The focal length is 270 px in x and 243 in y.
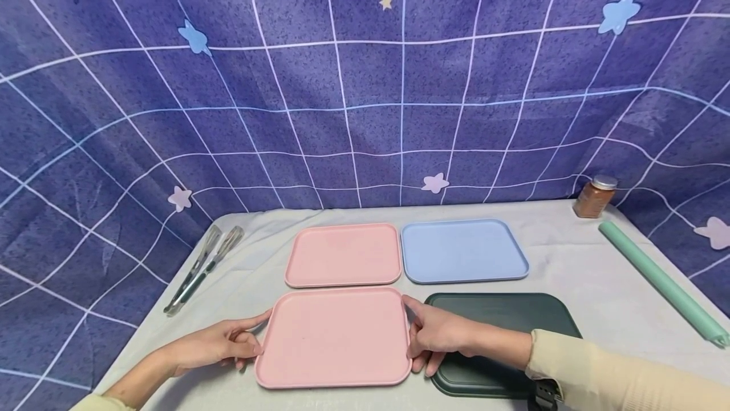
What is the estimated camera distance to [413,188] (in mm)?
653

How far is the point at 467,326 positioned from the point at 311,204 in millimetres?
492

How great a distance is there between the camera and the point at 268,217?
71.0cm

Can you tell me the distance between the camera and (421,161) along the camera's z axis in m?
0.584

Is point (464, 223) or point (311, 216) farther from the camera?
point (311, 216)

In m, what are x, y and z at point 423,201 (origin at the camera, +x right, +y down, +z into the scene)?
(0.131, -0.010, 0.697)

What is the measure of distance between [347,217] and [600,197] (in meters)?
0.557

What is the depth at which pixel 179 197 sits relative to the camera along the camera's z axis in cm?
63.5

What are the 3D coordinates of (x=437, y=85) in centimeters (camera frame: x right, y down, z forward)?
(10.9, -22.0, 45.1)

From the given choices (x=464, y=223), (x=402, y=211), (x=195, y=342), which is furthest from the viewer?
(x=402, y=211)

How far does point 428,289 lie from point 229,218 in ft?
1.839

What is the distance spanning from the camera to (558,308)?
1.491 feet

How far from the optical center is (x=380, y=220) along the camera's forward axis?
66.5cm

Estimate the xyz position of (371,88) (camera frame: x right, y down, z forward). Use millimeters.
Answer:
(-1, -224, 470)

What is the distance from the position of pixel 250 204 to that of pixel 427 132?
50.0 centimetres

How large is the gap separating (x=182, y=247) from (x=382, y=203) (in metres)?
0.486

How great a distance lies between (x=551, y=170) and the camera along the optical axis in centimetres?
59.8

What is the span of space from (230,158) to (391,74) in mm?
401

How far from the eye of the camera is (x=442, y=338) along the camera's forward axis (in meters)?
0.345

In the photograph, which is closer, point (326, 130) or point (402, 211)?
point (326, 130)

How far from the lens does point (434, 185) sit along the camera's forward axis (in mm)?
631

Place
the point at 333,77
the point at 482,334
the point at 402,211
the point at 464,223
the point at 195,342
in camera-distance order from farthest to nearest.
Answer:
the point at 402,211
the point at 464,223
the point at 333,77
the point at 195,342
the point at 482,334

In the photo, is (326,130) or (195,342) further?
(326,130)
